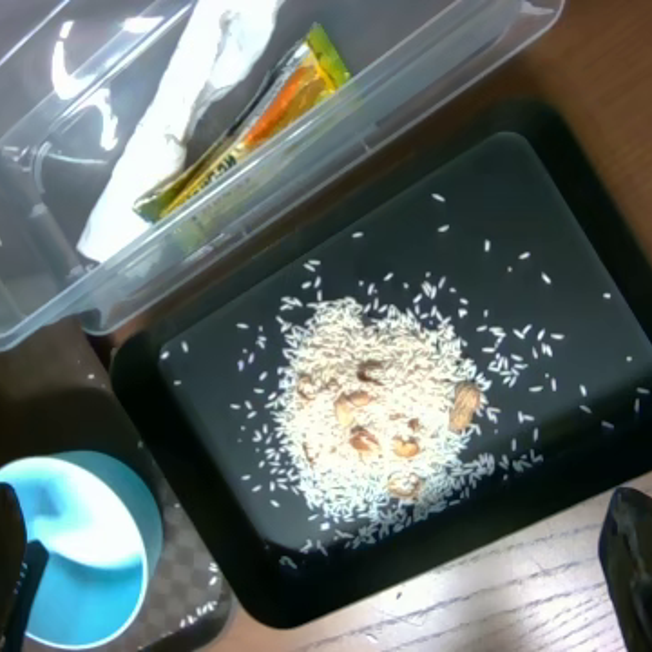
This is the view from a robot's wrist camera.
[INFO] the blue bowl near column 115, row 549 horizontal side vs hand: Left
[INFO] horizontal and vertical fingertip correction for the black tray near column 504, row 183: Right 4.0 inches; up 0.4 inches
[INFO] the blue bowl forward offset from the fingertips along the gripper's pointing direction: 8.5 inches
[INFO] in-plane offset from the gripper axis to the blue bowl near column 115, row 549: Left 5.0 inches; down 8.9 inches
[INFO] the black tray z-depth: 12.0 inches
